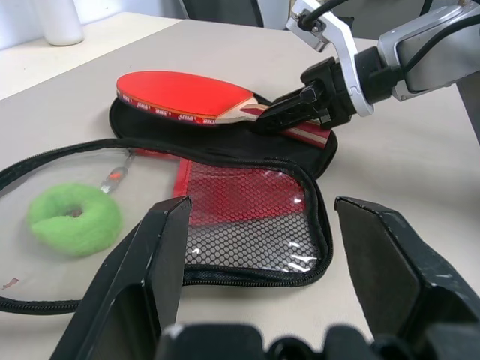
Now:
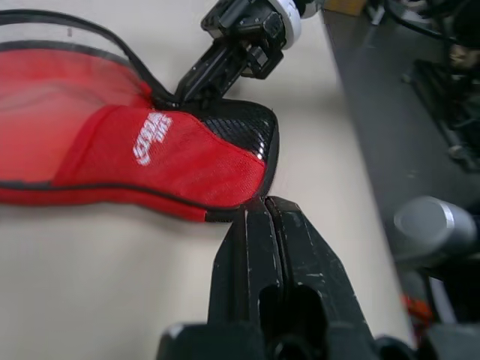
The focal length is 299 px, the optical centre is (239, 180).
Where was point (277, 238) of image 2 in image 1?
on the gripper
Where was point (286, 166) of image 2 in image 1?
hidden
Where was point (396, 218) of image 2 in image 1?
out of view
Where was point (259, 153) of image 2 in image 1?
moved
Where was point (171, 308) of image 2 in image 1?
out of view
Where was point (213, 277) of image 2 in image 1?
on the gripper
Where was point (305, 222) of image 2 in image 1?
on the gripper
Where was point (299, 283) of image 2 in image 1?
on the gripper
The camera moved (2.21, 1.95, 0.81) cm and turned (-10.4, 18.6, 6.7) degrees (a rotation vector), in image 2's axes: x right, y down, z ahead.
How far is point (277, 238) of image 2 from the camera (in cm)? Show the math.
In image 1: it moves with the camera, so can't triangulate
Depth by eye ≈ 7.2 cm
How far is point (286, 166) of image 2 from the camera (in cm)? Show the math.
In image 1: hidden, so can't triangulate
Depth by eye ≈ 22.5 cm
